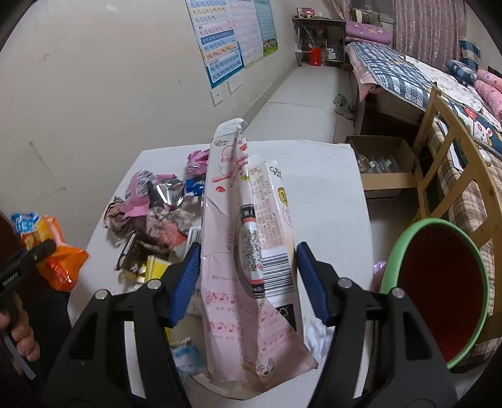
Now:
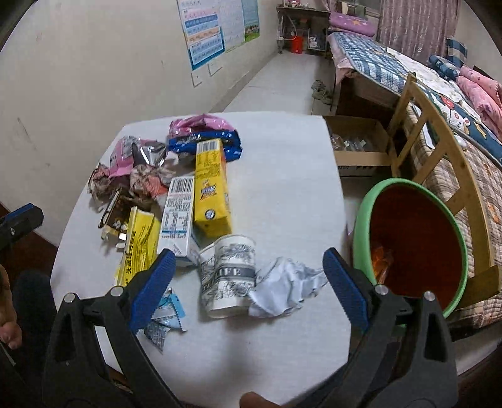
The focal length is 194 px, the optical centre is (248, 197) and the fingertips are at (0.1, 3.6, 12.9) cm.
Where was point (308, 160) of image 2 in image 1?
[337, 200]
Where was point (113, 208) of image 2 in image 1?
[129, 252]
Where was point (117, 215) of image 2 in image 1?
[134, 259]
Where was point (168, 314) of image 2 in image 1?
[186, 362]
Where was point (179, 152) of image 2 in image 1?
[197, 195]
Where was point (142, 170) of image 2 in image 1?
[159, 213]
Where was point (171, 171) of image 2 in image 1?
[190, 213]
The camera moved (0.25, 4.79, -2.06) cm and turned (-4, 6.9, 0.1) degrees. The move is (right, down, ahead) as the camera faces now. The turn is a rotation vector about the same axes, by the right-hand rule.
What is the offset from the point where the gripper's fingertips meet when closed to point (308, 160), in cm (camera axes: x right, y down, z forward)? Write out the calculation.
Same point in image 1: (337, 200)
Lens distortion: too large to triangulate
Depth: about 31.8 cm
Right of the camera: about 10.2 cm
Down from the camera: about -6.3 cm
From the fingertips = (right, down, depth) - fingertips = (10.2, -6.3, 31.8) - (0.1, 3.6, 12.9) = (10.1, -9.9, 18.9) cm
Between the fingers? no
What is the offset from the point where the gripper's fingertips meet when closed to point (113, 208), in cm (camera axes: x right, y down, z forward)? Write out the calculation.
Same point in image 1: (129, 252)
Lens distortion: too large to triangulate
Depth: about 23.8 cm
Right of the camera: about -20.3 cm
Down from the camera: about 1.6 cm
From the fingertips = (right, down, depth) - fingertips = (-20.3, 1.6, 23.8) - (0.1, 3.6, 12.9) = (-20.4, -2.0, 10.9) cm
Between the fingers? no
